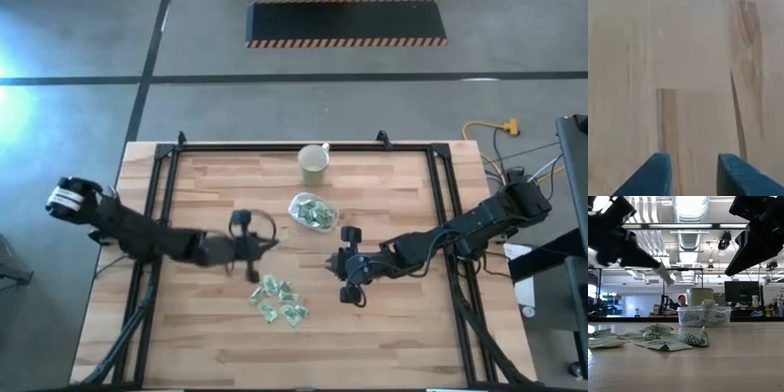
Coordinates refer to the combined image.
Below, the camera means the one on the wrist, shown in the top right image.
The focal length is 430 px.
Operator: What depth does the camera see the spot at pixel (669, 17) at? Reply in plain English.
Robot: The spot at pixel (669, 17) sits 25.1 cm from the camera.
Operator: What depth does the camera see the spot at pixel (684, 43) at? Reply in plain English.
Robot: The spot at pixel (684, 43) sits 24.7 cm from the camera.
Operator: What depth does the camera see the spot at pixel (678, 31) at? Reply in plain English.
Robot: The spot at pixel (678, 31) sits 24.9 cm from the camera.
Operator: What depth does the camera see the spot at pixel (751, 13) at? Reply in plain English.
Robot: The spot at pixel (751, 13) sits 27.0 cm from the camera.
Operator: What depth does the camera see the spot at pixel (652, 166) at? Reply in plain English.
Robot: The spot at pixel (652, 166) sits 9.6 cm from the camera.
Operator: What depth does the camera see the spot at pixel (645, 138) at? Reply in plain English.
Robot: The spot at pixel (645, 138) sits 21.6 cm from the camera.
